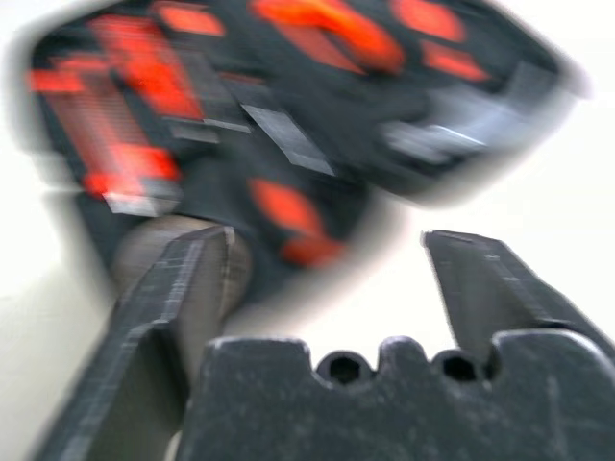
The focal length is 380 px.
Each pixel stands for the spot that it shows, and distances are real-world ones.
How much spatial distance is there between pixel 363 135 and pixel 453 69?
0.239 ft

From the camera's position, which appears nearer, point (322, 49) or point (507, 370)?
point (507, 370)

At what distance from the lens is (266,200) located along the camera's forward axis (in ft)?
0.609

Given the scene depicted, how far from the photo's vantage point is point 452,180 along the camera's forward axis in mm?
192

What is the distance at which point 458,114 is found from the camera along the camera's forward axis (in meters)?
0.205

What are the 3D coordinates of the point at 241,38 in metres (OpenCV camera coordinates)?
(-0.038, -0.121, 0.239)

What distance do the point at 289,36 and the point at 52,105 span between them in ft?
0.479

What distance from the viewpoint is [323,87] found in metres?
0.216

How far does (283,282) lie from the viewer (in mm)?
169

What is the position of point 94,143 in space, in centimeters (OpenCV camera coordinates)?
(-11.2, -4.6, 20.3)

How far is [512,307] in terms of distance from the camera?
0.066 m

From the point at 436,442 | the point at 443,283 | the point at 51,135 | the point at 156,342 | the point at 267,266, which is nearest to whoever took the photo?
the point at 436,442

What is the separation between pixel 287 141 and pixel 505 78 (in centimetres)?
13.0

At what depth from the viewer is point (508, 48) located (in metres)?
0.225

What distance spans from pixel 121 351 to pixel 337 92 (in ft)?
0.616

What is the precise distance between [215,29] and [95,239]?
0.511ft

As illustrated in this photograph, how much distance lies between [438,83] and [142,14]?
0.648 ft

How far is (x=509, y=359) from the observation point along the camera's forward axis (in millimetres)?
52

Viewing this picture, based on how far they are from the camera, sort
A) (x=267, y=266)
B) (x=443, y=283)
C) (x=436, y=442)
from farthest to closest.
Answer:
(x=267, y=266)
(x=443, y=283)
(x=436, y=442)

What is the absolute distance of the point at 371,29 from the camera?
0.781 ft

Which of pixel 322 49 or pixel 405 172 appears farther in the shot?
pixel 322 49

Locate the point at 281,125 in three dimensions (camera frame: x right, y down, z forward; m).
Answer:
(-0.012, -0.058, 0.211)
